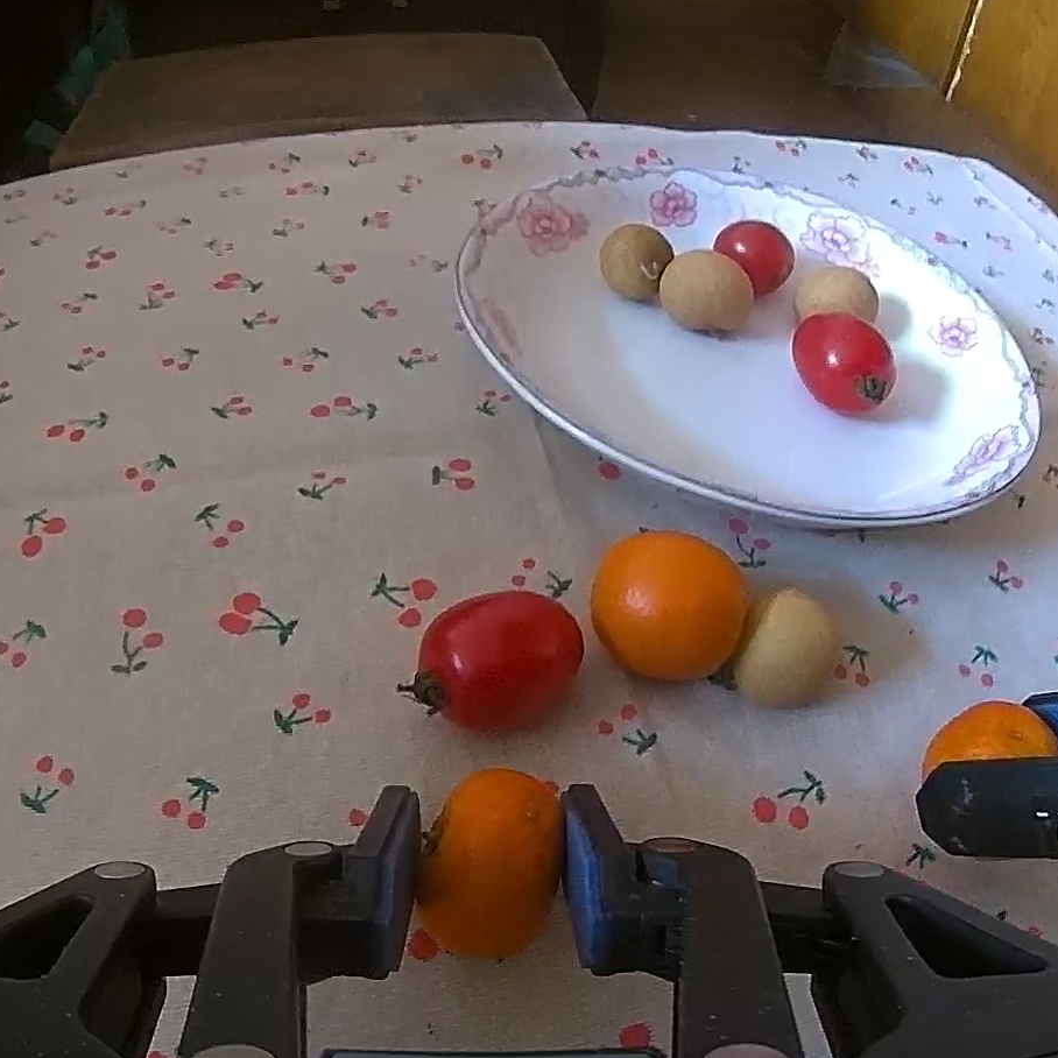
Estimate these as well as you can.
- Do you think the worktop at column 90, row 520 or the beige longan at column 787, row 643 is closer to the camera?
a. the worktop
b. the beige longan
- b
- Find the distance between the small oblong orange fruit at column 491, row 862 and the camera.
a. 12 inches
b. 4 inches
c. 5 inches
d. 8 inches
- c
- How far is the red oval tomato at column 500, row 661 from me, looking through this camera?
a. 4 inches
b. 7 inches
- b
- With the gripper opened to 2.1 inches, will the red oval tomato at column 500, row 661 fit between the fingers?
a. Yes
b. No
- a
